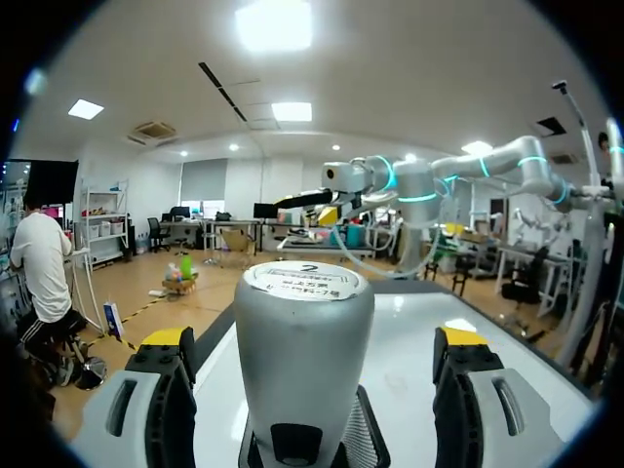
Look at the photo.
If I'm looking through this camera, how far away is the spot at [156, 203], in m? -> 4.07 meters
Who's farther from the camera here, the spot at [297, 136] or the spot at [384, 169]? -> the spot at [297, 136]
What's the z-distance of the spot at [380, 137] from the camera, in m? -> 3.62 meters
